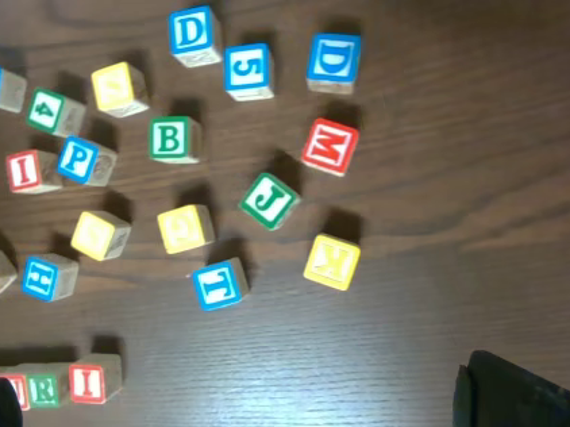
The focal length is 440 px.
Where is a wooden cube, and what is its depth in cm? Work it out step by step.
Position in the image: (103, 231)
Edge pixels: (77, 226), (125, 245)
Size in pixels = √((125 − 77)² + (245 − 226)²) = 52 px
Actual size ≈ 4.0 cm
Depth = focal length × actual size / size in pixels = 440 × 4.0 / 52 = 33.8 cm
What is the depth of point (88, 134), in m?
0.368
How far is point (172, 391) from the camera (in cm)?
36.2
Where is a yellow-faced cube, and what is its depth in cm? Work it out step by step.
Position in the image: (184, 222)
Edge pixels: (162, 234), (209, 221)
Size in pixels = √((209 − 162)² + (234 − 221)²) = 49 px
Actual size ≈ 3.6 cm
Depth = focal length × actual size / size in pixels = 440 × 3.6 / 49 = 32.3 cm
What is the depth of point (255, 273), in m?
0.336
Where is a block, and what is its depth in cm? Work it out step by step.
Position in the image: (334, 257)
Edge pixels: (309, 254), (354, 270)
Size in pixels = √((354 − 309)² + (270 − 254)²) = 48 px
Actual size ≈ 3.1 cm
Depth = focal length × actual size / size in pixels = 440 × 3.1 / 48 = 28.4 cm
